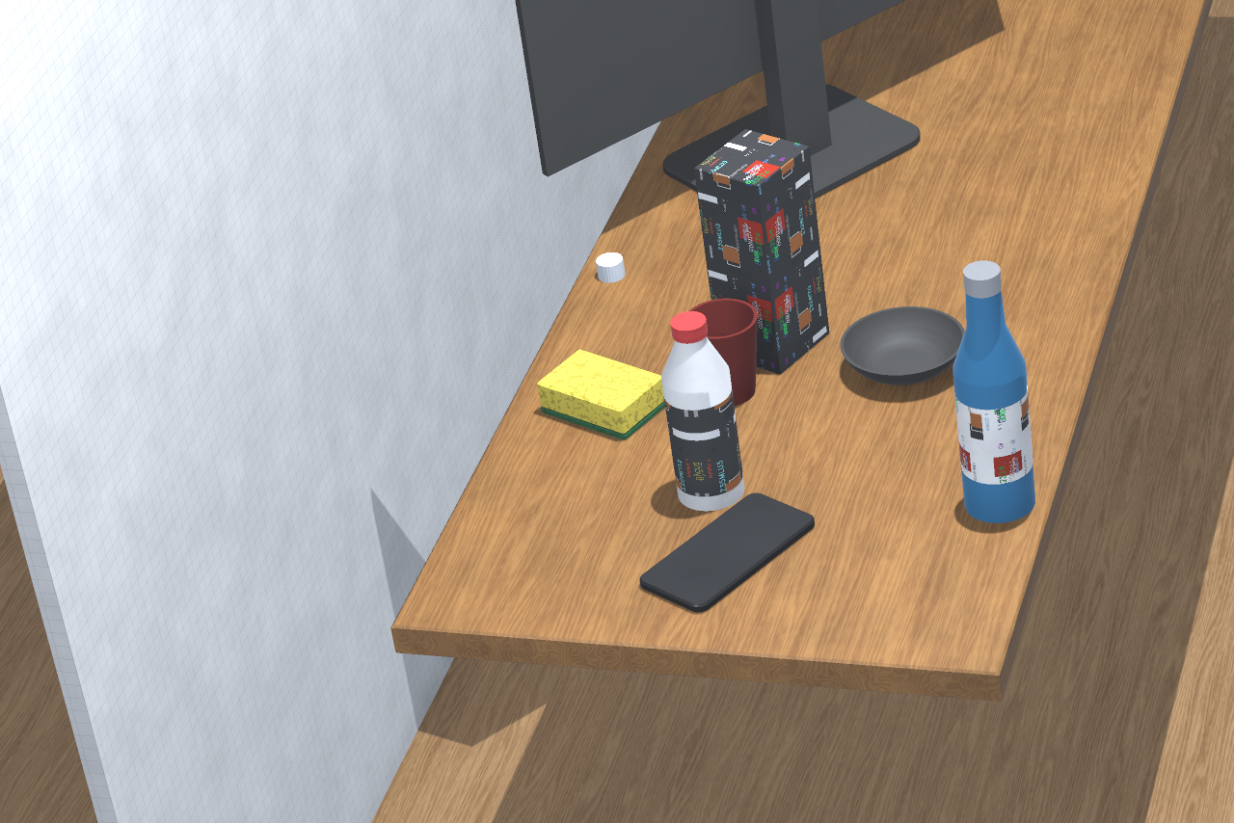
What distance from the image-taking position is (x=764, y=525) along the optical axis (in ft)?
9.64

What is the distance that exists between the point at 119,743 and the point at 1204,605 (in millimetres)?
1324

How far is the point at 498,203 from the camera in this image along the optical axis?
400.3cm

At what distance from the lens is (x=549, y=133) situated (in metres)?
3.26

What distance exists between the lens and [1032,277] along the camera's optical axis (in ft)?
10.58

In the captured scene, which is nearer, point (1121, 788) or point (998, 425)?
point (998, 425)

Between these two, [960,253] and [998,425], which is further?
[960,253]

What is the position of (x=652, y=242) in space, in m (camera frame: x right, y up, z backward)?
(0.034, 0.163, -3.363)

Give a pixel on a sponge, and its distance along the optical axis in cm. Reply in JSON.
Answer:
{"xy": [602, 394], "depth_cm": 309.1}

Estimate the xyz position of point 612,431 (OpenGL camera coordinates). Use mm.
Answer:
(-4, -18, -3090)

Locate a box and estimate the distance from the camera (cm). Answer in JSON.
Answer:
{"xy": [765, 241], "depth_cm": 306.5}

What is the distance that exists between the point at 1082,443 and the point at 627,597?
1.36 m

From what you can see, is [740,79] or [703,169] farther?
[740,79]

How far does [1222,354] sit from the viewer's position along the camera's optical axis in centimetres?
425.6

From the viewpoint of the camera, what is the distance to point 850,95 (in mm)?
3534

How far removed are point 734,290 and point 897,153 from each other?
1.271ft

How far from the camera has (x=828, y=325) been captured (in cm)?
318.3

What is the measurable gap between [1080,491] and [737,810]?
2.163 ft

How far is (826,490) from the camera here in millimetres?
2985
